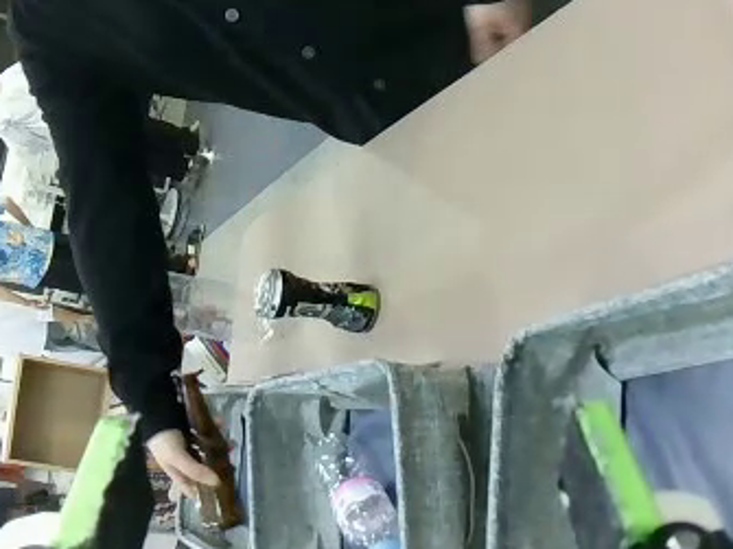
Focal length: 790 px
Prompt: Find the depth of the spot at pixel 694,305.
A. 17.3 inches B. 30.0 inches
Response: A. 17.3 inches

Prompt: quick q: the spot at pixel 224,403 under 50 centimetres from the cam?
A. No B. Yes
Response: A. No

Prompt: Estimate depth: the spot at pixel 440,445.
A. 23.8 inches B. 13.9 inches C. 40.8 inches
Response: A. 23.8 inches

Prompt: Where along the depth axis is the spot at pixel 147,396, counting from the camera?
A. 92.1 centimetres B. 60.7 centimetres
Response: A. 92.1 centimetres

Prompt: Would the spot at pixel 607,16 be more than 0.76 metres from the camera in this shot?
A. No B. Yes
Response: A. No

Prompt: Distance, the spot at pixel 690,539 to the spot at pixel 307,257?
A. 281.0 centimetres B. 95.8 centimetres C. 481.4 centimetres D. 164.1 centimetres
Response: B. 95.8 centimetres

